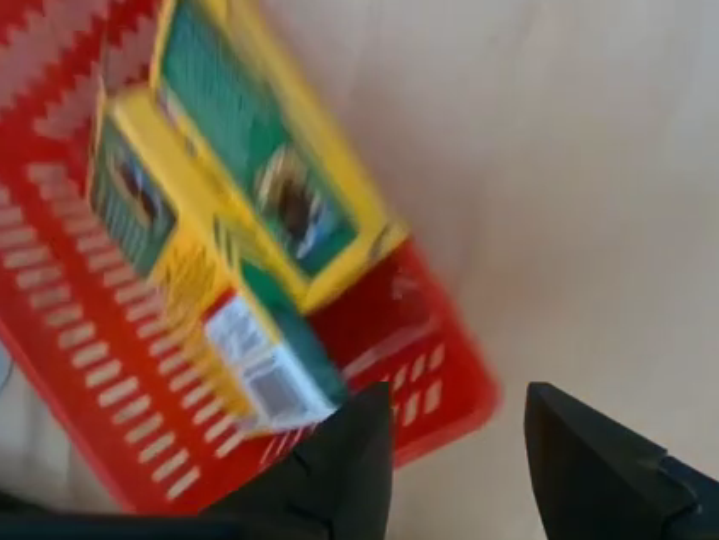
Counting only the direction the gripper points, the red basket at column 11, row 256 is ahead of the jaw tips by 2.4 inches.
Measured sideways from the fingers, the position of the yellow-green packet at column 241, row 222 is 1.9 inches to the left.
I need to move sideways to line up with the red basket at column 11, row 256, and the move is 5.0 inches to the left.
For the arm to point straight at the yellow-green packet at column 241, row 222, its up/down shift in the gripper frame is 1.2 inches up.
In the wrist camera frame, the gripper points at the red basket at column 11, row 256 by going up.
